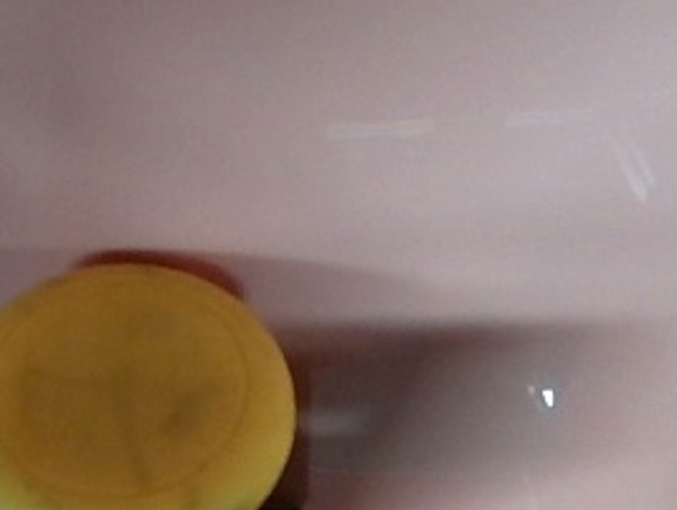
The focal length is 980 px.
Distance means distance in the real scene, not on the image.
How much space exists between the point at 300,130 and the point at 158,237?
0.02 meters

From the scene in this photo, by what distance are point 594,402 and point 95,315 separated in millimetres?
72

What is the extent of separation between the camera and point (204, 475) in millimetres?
108

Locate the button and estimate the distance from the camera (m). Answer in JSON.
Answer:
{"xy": [117, 414], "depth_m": 0.111}

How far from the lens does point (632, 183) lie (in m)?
0.12

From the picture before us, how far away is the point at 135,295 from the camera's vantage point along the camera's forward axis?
0.12m

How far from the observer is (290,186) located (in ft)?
0.39

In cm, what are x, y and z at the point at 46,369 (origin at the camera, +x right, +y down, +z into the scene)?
(-3.4, 1.3, 11.2)

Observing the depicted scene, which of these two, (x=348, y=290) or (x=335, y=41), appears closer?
(x=335, y=41)

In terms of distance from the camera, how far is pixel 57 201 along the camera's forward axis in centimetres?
11.8

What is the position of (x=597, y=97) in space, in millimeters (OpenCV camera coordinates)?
(28, -17, 111)

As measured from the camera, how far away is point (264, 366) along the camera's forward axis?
0.12 m

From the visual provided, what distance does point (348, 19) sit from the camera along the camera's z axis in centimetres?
10.3

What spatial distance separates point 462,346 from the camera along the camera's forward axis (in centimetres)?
13.7

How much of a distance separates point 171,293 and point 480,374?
46 millimetres

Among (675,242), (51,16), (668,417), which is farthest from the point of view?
(668,417)

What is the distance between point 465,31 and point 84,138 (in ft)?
0.15

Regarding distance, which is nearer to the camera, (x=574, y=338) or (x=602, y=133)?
(x=602, y=133)
